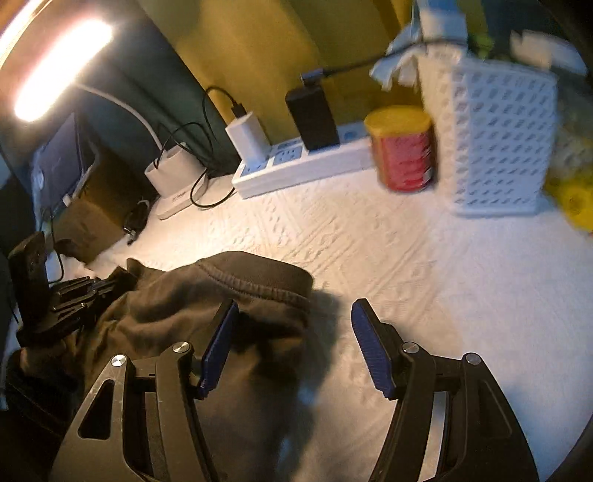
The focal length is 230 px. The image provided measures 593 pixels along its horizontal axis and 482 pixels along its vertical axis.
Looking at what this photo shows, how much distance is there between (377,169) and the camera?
0.624ft

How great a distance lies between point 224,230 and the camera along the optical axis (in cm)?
24.2

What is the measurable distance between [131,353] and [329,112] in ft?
0.954

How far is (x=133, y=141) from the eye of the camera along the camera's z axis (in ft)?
0.982

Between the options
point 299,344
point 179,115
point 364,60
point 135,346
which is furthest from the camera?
point 179,115

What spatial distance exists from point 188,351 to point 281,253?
0.126 meters

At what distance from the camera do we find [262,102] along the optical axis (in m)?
0.228

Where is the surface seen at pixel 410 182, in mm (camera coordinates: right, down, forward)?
(97, -50, 168)

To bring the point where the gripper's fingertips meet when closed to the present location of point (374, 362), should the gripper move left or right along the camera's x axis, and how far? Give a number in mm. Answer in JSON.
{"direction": "right", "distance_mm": 31}

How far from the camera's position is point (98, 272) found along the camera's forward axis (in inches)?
12.16

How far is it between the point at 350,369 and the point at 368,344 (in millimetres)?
37

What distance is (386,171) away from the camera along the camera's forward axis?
0.576 ft

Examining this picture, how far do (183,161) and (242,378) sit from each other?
32.4 centimetres

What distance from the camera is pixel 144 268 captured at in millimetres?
232

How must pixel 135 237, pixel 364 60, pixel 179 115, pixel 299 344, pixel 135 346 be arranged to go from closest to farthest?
pixel 299 344 → pixel 135 346 → pixel 364 60 → pixel 179 115 → pixel 135 237

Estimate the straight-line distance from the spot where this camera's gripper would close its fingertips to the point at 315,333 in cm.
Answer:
2.5

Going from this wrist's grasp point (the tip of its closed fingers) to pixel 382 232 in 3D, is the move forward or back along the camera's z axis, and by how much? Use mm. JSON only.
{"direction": "forward", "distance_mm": 34}

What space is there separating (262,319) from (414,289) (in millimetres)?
93

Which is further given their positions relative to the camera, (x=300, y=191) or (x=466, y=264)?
(x=300, y=191)

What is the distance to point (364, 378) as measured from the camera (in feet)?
0.344

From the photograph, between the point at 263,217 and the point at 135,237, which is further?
the point at 135,237

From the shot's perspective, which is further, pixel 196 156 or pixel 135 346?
pixel 196 156

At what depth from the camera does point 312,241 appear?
18.4 cm

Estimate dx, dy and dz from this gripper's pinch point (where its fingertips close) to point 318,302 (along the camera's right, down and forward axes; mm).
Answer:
(16, 3, 19)

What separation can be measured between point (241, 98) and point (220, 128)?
0.072m

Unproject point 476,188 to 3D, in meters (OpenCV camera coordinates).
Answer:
(0.128, -0.037, 0.119)

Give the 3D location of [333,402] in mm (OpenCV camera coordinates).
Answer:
(22, 88, 102)
